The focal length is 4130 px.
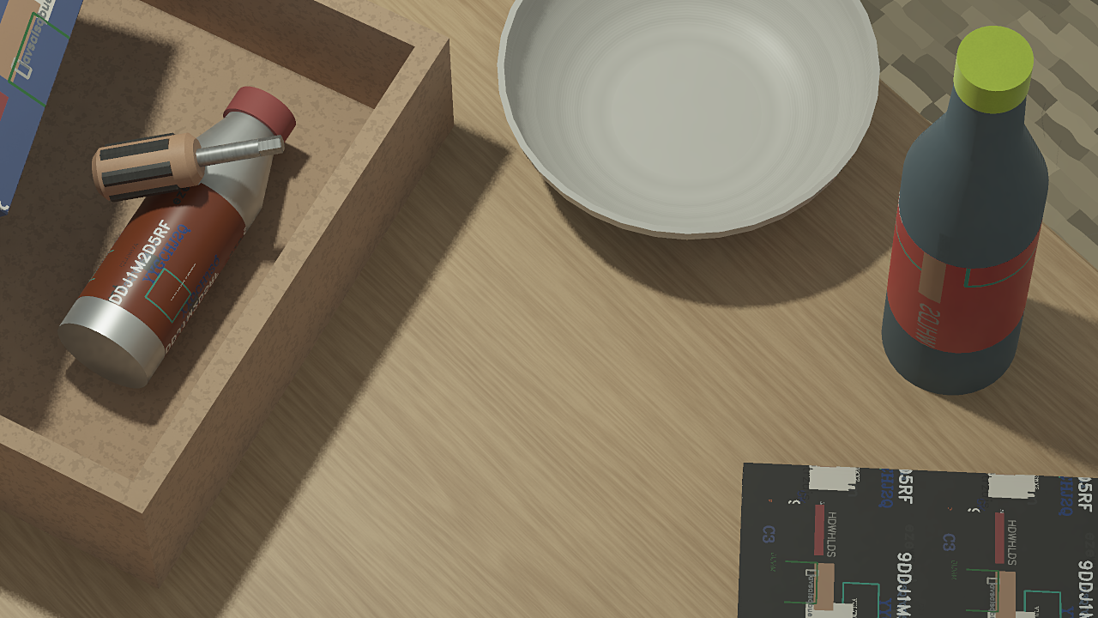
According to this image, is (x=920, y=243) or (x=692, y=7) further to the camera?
(x=692, y=7)

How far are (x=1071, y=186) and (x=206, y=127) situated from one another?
0.926m

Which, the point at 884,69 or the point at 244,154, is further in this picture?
the point at 884,69

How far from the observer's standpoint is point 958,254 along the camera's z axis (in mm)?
1693

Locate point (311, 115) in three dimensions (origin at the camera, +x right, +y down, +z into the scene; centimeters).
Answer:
(-10.7, -8.7, 187.0)

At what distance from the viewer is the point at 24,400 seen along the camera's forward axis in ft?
5.914

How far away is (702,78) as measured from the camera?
73.85 inches

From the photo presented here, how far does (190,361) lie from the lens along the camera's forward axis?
1.811m

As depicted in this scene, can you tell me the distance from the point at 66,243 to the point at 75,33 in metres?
0.110

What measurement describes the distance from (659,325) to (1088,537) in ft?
0.696

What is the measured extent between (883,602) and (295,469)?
26.1 cm

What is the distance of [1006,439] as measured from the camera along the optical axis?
1793 millimetres

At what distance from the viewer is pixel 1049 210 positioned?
2644 millimetres

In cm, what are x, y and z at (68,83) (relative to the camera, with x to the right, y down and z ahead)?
(-21.9, -10.2, 187.9)

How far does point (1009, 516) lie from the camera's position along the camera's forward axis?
175.8 centimetres

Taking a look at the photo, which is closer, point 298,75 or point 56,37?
point 56,37

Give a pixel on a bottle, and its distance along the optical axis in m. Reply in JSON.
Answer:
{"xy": [173, 252], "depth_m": 1.787}

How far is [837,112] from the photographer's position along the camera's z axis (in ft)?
6.069
